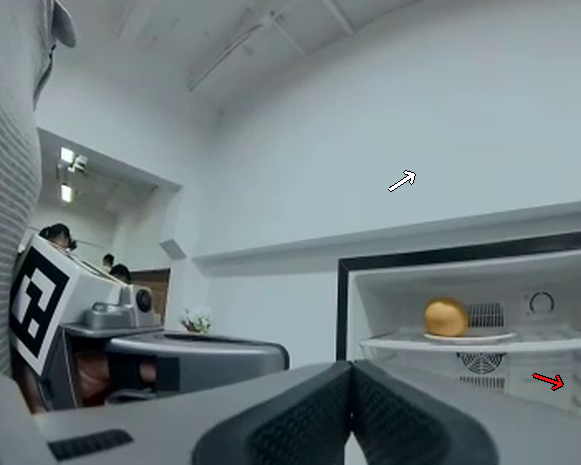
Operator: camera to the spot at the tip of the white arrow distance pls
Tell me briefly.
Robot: Around 102 cm.
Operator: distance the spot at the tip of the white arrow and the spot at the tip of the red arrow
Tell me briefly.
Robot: Estimated: 96 cm.
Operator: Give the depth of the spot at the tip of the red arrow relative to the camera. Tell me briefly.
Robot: Estimated at 23 cm.
